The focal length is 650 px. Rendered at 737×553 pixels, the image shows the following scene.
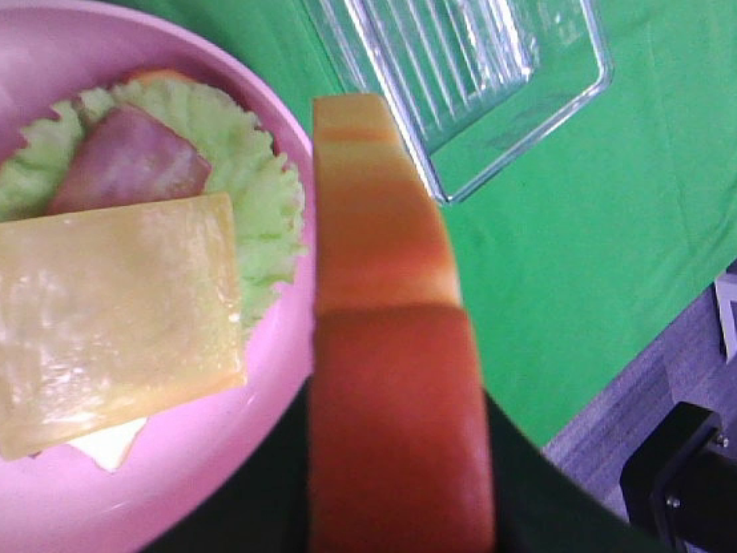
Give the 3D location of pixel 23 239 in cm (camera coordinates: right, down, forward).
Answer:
(-11.1, -1.2, 21.6)

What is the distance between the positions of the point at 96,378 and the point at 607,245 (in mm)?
335

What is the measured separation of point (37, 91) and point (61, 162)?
0.03 meters

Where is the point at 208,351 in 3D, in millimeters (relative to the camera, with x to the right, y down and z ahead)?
(-63, 30, 264)

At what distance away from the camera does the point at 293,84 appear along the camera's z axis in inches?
11.56

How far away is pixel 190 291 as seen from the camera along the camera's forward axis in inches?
10.10

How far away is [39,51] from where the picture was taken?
8.97 inches

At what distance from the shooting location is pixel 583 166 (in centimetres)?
41.7

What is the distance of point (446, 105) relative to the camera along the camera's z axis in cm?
34.5

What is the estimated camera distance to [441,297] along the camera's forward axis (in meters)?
0.08

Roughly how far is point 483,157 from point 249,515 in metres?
0.27

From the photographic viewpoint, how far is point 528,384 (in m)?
0.42

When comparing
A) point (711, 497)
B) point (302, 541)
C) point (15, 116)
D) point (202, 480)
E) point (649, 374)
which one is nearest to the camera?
point (302, 541)

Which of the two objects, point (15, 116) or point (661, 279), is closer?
point (15, 116)

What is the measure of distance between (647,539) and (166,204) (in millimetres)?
208

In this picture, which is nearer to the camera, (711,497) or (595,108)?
(595,108)

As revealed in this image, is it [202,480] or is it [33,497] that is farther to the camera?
[202,480]

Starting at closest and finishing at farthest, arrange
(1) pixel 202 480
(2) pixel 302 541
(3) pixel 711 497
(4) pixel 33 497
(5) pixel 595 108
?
1. (2) pixel 302 541
2. (4) pixel 33 497
3. (1) pixel 202 480
4. (5) pixel 595 108
5. (3) pixel 711 497

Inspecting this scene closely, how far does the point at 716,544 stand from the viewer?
1.476 ft

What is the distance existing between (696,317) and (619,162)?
1.58 m

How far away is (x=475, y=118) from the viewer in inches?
14.10

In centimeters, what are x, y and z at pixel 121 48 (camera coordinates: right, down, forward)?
(-8.8, -8.2, 23.5)

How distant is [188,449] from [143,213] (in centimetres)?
10.7
